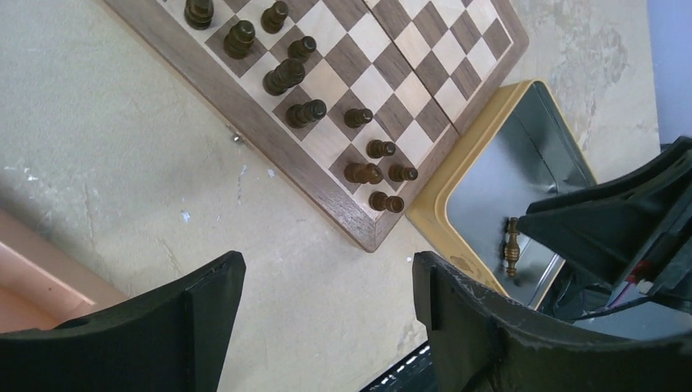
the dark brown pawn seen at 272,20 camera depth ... 237 millimeters
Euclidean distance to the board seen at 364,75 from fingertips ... 187 millimeters
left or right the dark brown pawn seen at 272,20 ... left
